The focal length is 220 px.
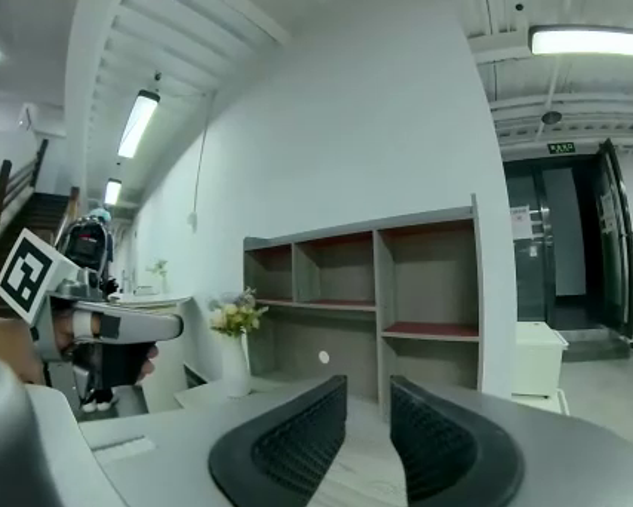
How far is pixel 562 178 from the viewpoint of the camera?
1776 mm

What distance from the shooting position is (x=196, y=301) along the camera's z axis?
1.58 metres

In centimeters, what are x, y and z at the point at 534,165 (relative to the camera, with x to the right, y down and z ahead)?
(284.0, -128.2, 202.2)

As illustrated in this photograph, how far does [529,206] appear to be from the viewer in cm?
206.9

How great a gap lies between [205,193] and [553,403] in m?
2.32

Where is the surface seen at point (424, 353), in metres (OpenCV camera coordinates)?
(0.304, 0.292, 0.555)

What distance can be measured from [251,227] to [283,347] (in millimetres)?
603

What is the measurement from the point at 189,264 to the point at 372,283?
1.55 m

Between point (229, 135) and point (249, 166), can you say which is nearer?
point (249, 166)

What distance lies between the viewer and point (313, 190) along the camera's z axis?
0.89 meters

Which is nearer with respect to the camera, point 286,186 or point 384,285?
point 384,285

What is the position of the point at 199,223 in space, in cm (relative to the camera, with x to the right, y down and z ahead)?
(-85.9, -22.4, 160.9)

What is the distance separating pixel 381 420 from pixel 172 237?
2238 millimetres

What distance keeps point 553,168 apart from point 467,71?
2.99m

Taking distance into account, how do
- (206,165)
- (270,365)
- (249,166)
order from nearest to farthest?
(270,365) → (249,166) → (206,165)

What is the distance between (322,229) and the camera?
831 millimetres

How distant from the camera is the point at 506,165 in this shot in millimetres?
2275

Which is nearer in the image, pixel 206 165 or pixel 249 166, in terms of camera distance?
pixel 249 166

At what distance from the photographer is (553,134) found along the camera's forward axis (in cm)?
148.1

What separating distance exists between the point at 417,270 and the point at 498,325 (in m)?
0.27

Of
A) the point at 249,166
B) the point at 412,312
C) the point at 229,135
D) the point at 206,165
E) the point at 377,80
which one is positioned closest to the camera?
the point at 412,312

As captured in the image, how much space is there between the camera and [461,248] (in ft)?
1.68

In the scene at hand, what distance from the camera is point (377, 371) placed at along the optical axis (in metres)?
0.65
